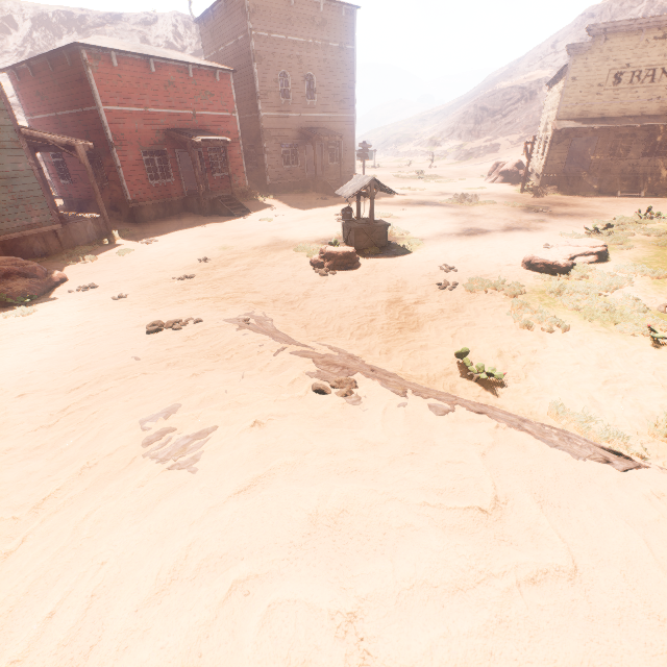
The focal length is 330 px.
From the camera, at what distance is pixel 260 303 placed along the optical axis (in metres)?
7.77

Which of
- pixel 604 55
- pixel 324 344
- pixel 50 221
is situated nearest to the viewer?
pixel 324 344

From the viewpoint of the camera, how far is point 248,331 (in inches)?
184

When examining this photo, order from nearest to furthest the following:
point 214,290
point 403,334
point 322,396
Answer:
point 322,396, point 403,334, point 214,290

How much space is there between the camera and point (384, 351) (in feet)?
20.4

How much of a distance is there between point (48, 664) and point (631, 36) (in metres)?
31.5

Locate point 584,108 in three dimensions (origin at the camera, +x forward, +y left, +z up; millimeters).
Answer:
(21484, -16147, 14468)

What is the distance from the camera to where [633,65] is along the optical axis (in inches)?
780

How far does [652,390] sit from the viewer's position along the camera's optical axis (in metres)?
5.09

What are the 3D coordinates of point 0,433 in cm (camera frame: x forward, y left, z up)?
(257, 257, -77)

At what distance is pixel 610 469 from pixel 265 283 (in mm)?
8589

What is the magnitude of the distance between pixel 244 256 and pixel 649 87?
26444 millimetres

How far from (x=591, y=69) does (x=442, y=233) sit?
59.3 ft

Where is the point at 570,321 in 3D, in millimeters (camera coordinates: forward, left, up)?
(7012, -4985, 252)

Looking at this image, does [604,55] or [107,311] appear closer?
[107,311]

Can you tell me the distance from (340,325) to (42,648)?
21.0ft

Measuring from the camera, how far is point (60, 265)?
1166cm

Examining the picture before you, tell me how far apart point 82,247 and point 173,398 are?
1399 cm

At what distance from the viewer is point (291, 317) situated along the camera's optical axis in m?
7.52

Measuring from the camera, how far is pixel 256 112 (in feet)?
70.9

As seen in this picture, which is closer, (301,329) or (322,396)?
(322,396)

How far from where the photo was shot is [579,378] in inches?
212
